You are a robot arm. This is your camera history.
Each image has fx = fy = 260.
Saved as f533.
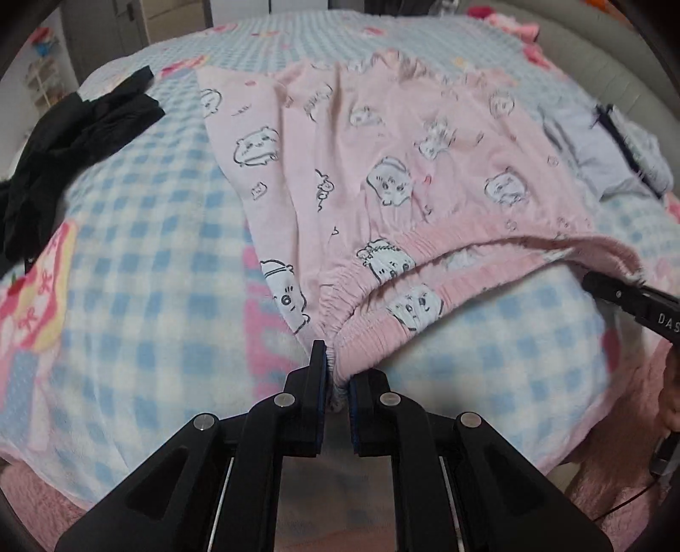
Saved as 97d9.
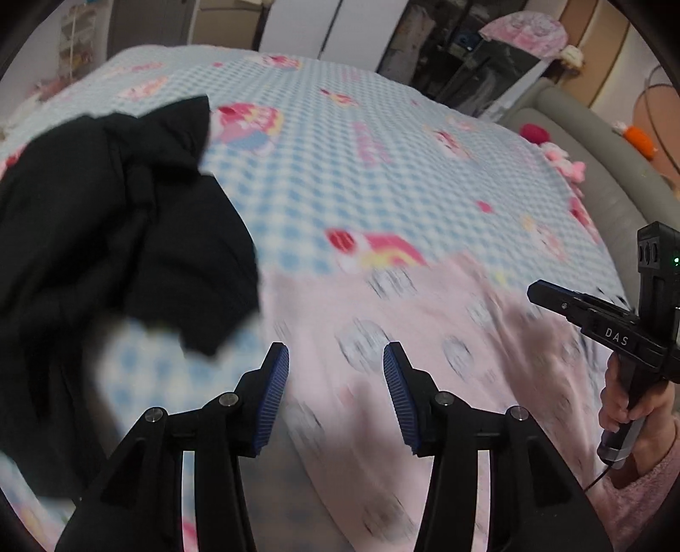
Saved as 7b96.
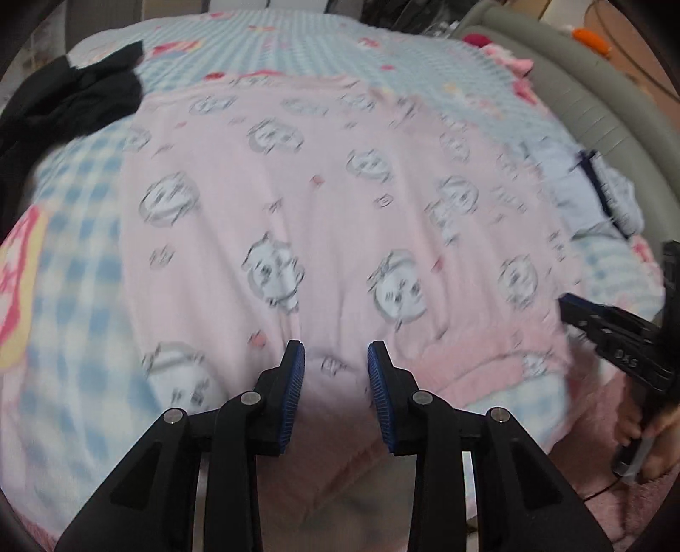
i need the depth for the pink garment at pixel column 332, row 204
Roughly 6.1 in

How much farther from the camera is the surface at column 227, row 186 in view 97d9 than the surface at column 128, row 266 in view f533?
4.8 in

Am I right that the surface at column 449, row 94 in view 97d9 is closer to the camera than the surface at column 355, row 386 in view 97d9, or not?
No

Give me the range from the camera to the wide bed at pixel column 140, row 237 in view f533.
Roughly 5.6 in

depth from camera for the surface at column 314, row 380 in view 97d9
Roughly 6.7 in

